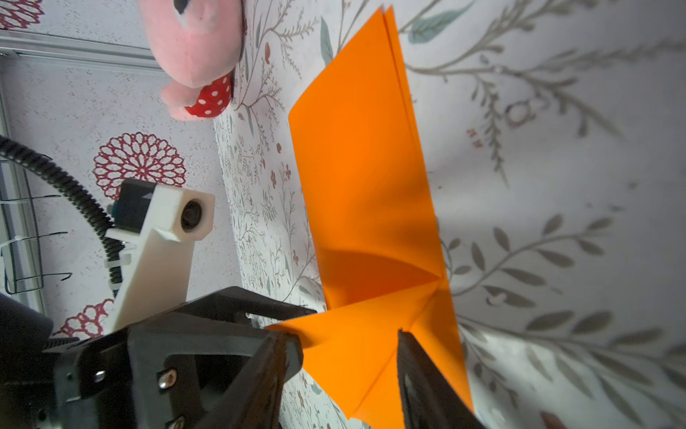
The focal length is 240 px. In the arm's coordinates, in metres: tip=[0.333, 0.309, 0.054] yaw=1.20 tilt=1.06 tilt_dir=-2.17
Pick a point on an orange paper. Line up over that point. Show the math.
Orange paper: at (353, 127)
Spot straight below the gripper: (387, 322)
Offset right in the image ~ -0.038 m
Offset up in the image ~ 0.079 m
Image right, in the arm's axes = (cos(yaw), sin(yaw)) = (cos(1.20), sin(1.20)) = (0.362, 0.932)
Image up, in the arm's axes = (-sin(yaw), cos(yaw)) = (-0.932, 0.362)
Move = offset right * image right + offset up * image up = -0.038 * (0.362, 0.932) + 0.079 * (-0.932, 0.362) = (-0.087, -0.007) m
Target = tip + move = (0.333, 0.309) + (-0.087, -0.007) = (0.246, 0.302) m
Length of the move = sqrt((-0.087)**2 + (-0.007)**2) = 0.087 m
Lined up to begin with (within 0.02 m)? 0.087 >= 0.02, so no
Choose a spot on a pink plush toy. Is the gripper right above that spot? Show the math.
Pink plush toy: at (194, 30)
Spot straight below the gripper: (387, 322)
Offset right in the image ~ -0.202 m
Offset up in the image ~ 0.158 m
Image right, in the arm's axes = (cos(yaw), sin(yaw)) = (cos(1.20), sin(1.20)) = (0.362, 0.932)
Image up, in the arm's axes = (-sin(yaw), cos(yaw)) = (-0.932, 0.362)
Move = offset right * image right + offset up * image up = -0.202 * (0.362, 0.932) + 0.158 * (-0.932, 0.362) = (-0.220, -0.131) m
Target = tip + move = (0.333, 0.309) + (-0.220, -0.131) = (0.113, 0.178) m
Length of the move = sqrt((-0.220)**2 + (-0.131)**2) = 0.256 m
Lined up (within 0.02 m)? 0.256 >= 0.02, so no
